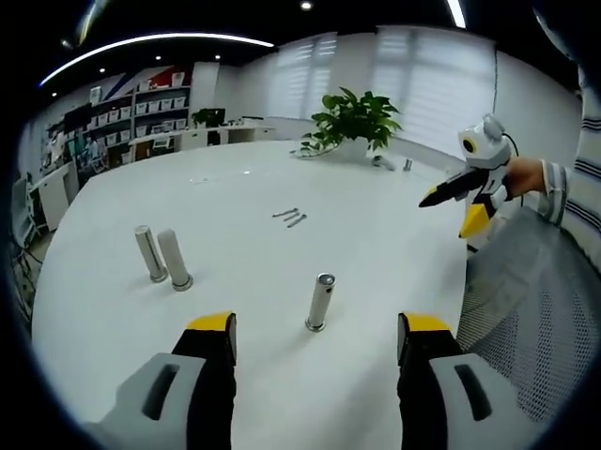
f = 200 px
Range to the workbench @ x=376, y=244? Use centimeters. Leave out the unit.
30.5
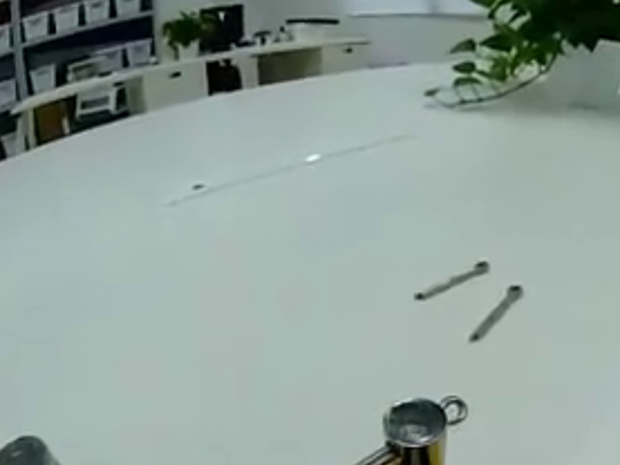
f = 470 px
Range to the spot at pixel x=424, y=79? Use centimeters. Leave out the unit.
98.6
